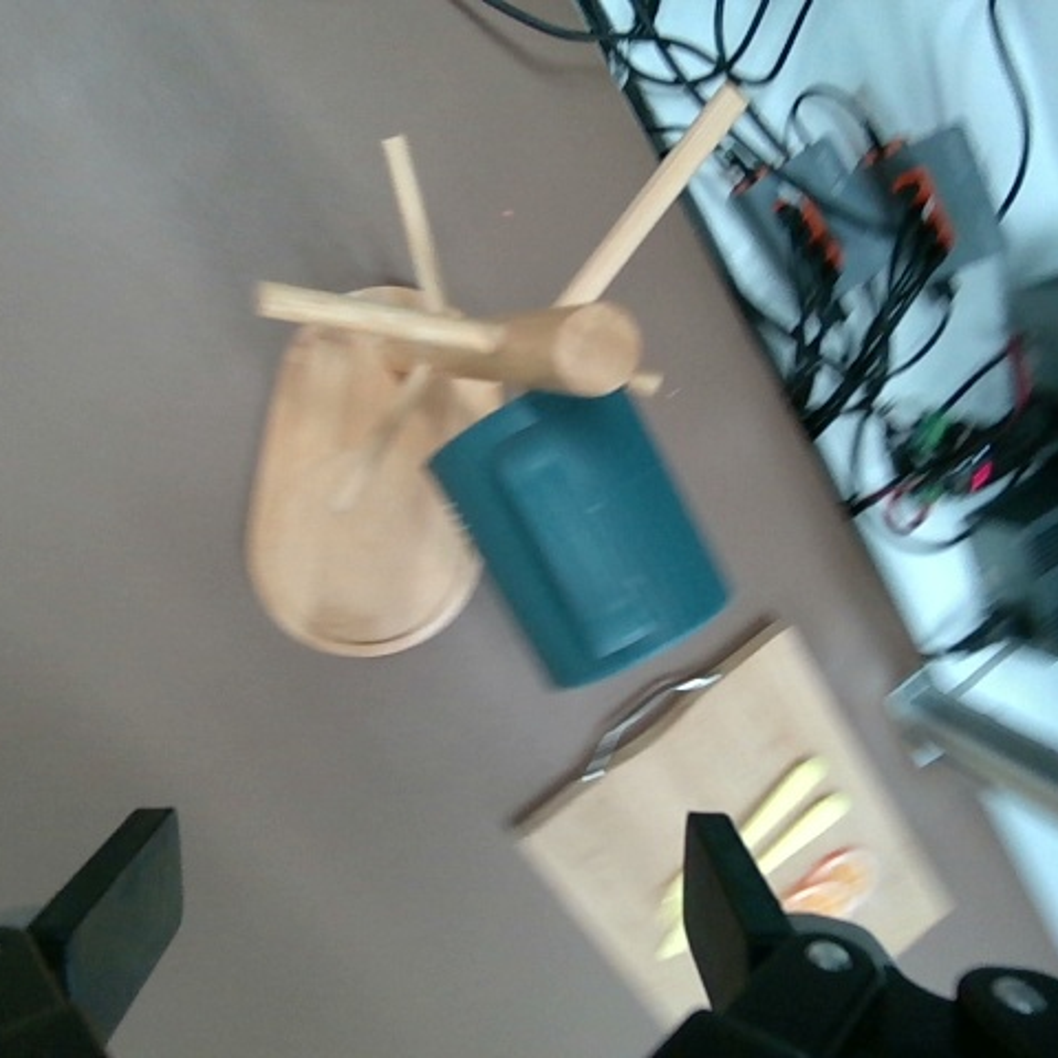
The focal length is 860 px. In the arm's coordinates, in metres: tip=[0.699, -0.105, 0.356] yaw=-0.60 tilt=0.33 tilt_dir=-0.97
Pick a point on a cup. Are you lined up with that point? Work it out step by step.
Cup: at (578, 536)
Where the gripper would land: (281, 533)
Offset right in the picture: about 0.073 m
Offset up in the picture: about 0.040 m
Picture right, in the arm's axes = (cos(yaw), sin(yaw)) = (cos(-0.60), sin(-0.60)) = (0.825, -0.565)
Picture up, in the arm's axes = (-sin(yaw), cos(yaw)) = (0.565, 0.825)
Move = offset right * picture right + offset up * picture up = 0.073 * (0.825, -0.565) + 0.040 * (0.565, 0.825) = (0.083, -0.008) m
Goal = tip + move = (0.699, -0.105) + (0.083, -0.008) = (0.782, -0.113) m
Distance to move = sqrt(0.083^2 + (-0.008)^2) = 0.083 m
Lined up (within 0.02 m)? 0.083 >= 0.02, so no
